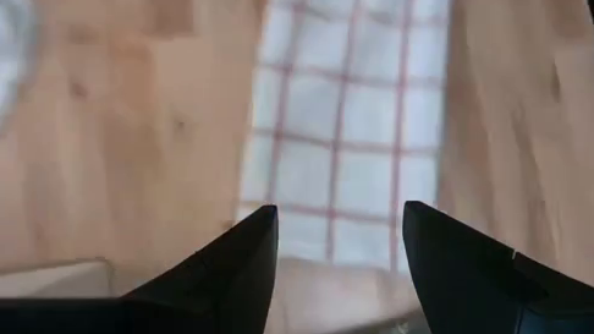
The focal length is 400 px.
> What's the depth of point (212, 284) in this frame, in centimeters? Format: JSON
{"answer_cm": 6.2}
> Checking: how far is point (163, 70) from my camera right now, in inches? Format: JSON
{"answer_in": 14.6}
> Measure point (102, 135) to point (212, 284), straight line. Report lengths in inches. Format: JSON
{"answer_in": 13.6}
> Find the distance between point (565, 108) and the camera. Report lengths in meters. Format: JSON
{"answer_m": 0.380}
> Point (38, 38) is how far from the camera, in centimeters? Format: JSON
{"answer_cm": 37.0}
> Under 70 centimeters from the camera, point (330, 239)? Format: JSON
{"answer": true}
